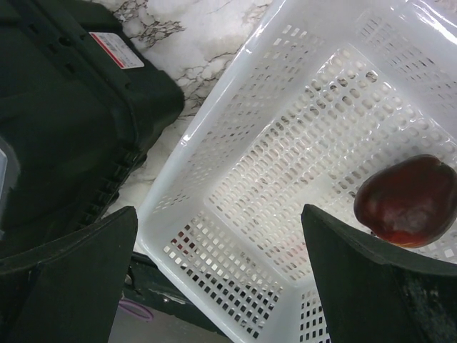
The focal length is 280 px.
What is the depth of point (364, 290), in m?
0.080
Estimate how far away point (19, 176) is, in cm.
20.3
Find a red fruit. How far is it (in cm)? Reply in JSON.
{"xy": [407, 203], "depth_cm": 22.3}
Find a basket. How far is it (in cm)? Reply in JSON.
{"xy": [338, 89], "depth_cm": 27.3}
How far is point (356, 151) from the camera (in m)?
0.288
